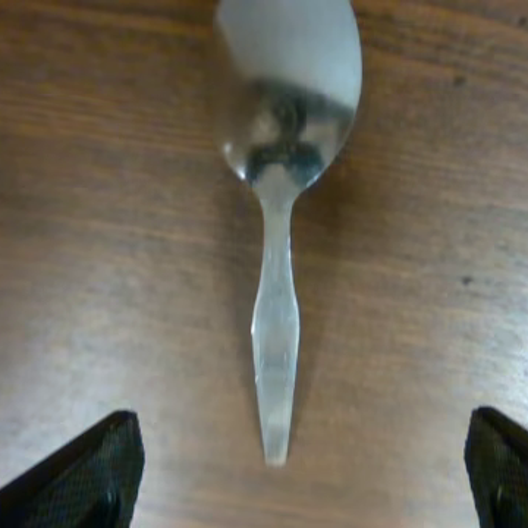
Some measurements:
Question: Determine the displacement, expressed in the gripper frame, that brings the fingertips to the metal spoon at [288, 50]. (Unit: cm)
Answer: Move 0.3cm left, 6.9cm up and 2.1cm forward.

